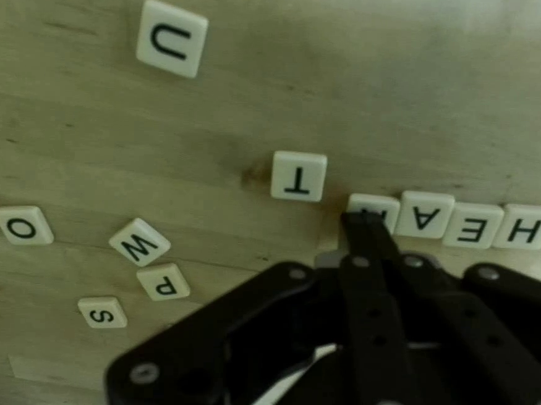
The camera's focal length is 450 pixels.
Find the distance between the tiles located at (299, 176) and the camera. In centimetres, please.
16.3 cm
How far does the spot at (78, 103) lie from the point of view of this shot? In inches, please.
6.1 in
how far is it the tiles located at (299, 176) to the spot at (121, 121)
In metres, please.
0.065 m
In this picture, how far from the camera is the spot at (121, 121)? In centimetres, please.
15.8 cm
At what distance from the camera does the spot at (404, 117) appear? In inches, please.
5.8 in
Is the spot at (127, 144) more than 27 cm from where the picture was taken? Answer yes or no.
no
